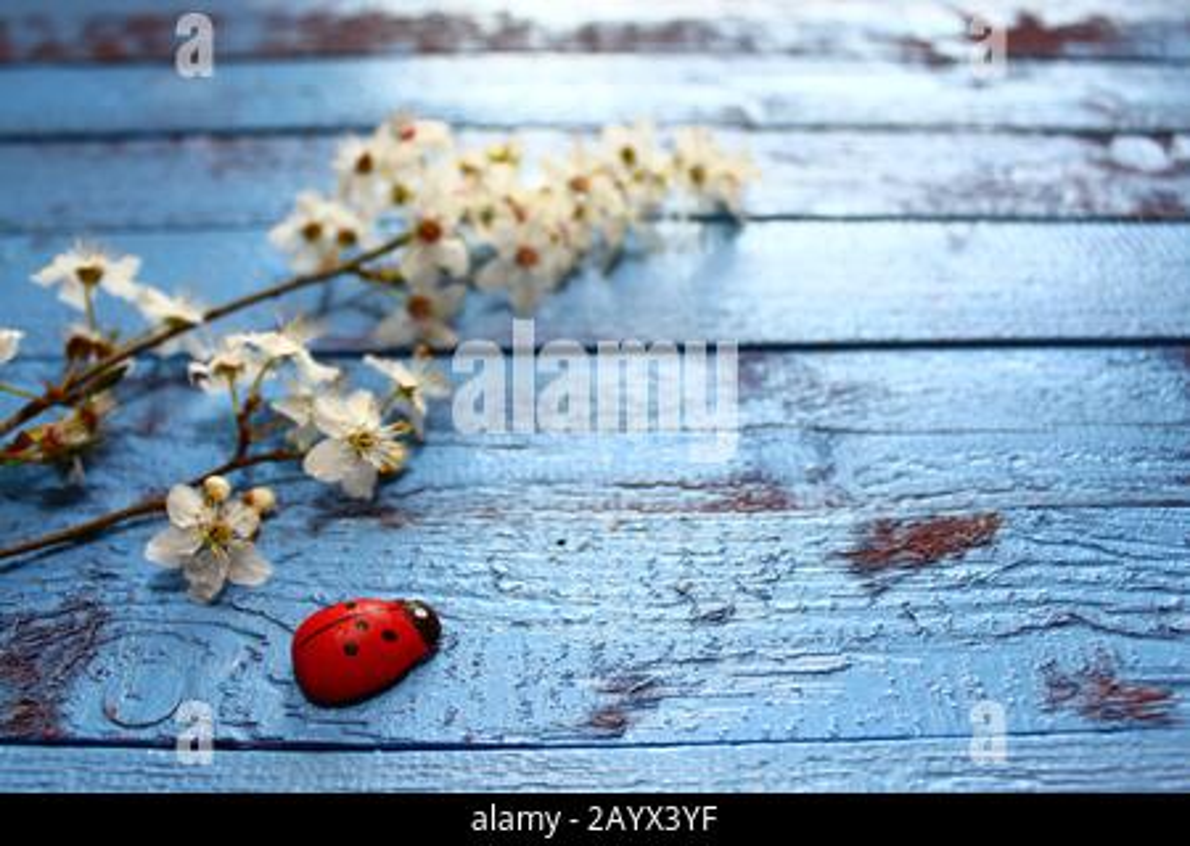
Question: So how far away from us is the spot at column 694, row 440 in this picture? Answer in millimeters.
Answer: 404

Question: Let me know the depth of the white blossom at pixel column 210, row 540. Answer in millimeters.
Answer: 372

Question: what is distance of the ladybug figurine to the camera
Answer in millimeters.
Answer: 348

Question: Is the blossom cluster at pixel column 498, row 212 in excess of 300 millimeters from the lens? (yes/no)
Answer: yes

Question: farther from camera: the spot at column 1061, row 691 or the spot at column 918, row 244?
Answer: spot at column 918, row 244

